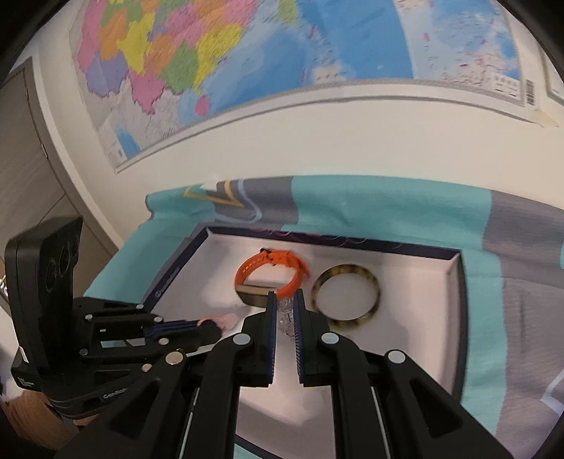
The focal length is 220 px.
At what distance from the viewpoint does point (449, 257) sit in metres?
0.15

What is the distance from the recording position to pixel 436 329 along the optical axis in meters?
0.13

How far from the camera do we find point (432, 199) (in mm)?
193

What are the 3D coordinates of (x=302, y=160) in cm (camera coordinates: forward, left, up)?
(26.1, -2.5, 10.7)

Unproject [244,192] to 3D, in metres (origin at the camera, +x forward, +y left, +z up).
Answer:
(0.316, 0.058, 0.078)

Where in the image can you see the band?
(271, 279)

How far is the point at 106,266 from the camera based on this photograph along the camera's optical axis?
0.36 m

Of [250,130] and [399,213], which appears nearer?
[399,213]

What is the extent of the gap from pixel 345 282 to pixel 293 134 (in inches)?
7.12

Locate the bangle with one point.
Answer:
[347,299]

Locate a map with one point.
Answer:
(282, 53)

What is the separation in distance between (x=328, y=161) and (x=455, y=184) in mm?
157

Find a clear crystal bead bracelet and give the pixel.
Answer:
(284, 316)

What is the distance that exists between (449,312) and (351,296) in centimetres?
9.1

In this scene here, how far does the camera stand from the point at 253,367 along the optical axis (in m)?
0.06

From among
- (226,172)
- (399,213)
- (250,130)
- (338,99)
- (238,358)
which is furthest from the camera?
(226,172)

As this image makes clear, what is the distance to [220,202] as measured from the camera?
36.1cm

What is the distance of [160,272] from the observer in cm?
28.4

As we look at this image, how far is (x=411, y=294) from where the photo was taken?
0.522 ft

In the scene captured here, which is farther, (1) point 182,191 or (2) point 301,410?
(1) point 182,191

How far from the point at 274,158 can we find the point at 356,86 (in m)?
0.15
